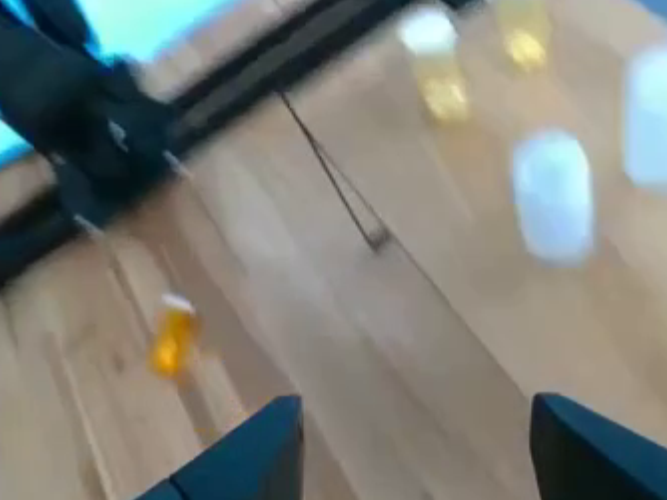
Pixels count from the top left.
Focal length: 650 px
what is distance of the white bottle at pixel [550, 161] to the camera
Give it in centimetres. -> Close to 27.3 cm.
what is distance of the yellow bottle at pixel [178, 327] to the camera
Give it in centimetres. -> Close to 55.3 cm.
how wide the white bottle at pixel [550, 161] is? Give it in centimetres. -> 3.2 cm wide.
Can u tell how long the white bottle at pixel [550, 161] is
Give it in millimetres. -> That's around 61 mm.
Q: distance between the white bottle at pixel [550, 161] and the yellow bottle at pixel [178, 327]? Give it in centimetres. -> Best guess: 37.5 cm.
